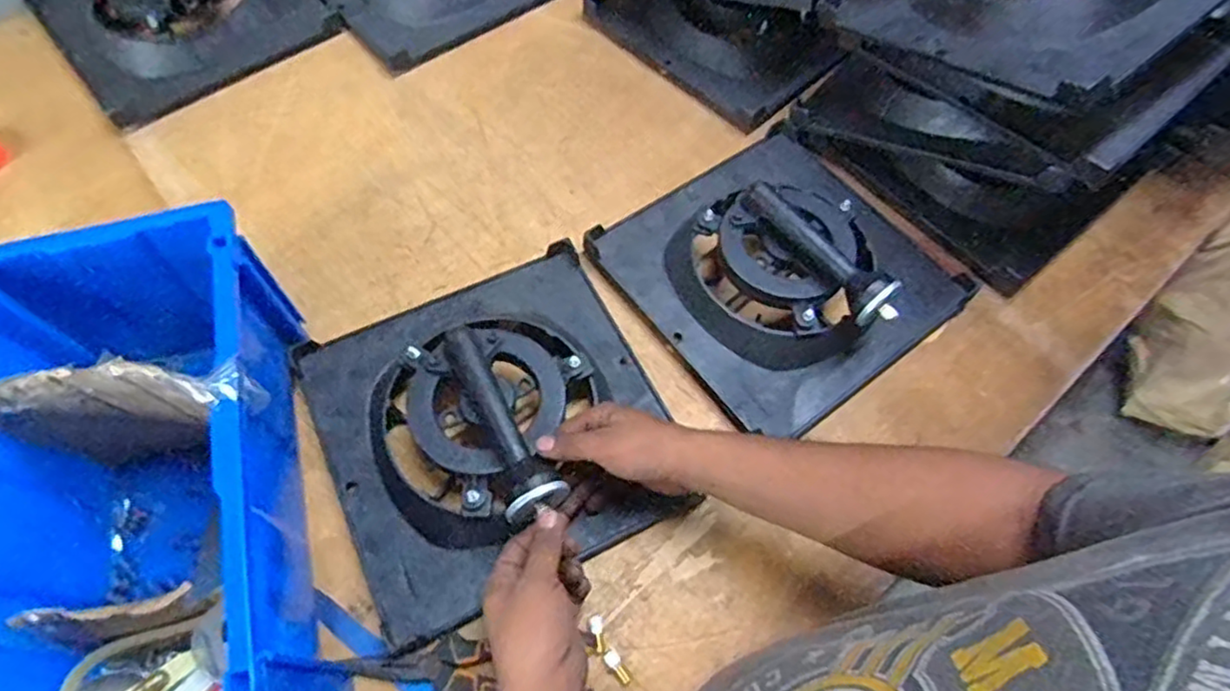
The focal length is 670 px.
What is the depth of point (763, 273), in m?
0.648
